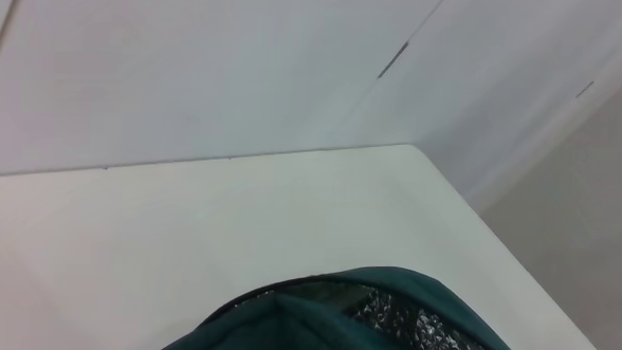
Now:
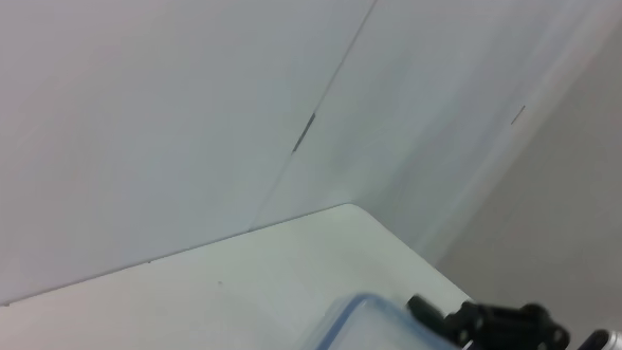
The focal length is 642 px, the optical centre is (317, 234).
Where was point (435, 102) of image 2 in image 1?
[516, 56]
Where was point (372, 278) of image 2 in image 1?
[424, 218]
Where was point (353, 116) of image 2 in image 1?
[440, 54]
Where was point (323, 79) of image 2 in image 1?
[425, 8]
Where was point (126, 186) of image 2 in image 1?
[231, 77]
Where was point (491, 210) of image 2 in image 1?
[533, 183]
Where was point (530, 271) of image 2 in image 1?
[560, 249]
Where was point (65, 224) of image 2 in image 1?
[172, 102]
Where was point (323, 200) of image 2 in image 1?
[389, 135]
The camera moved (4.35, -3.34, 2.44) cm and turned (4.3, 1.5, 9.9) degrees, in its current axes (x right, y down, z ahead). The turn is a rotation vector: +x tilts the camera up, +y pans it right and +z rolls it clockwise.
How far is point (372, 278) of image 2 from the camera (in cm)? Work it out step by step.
Same point in image 1: (424, 218)
Lens distortion: small
Without the rotation = (424, 218) rotated by (-4.3, -1.5, -9.9) degrees = (407, 249)
Parallax in x = 407 − 372 = 35 px
Pixels from centre = 407 − 317 = 90 px
Depth = (focal length × move right − pixels from centre × move ahead) ÷ parallax = (642 × 4.35 − 90 × 2.44) ÷ 35 = (2792.7 − 219.6) ÷ 35 = 2573.1 ÷ 35 = 73.5 cm
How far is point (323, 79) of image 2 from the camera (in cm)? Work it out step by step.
Same point in image 1: (425, 8)
Lens distortion: small
Without the rotation = (425, 8) rotated by (-4.3, -1.5, -9.9) degrees = (370, 48)
Parallax in x = 370 − 323 = 47 px
Pixels from centre = 370 − 317 = 53 px
Depth = (focal length × move right − pixels from centre × move ahead) ÷ parallax = (642 × 4.35 − 53 × 2.44) ÷ 47 = (2792.7 − 129.32) ÷ 47 = 2663.38 ÷ 47 = 56.7 cm
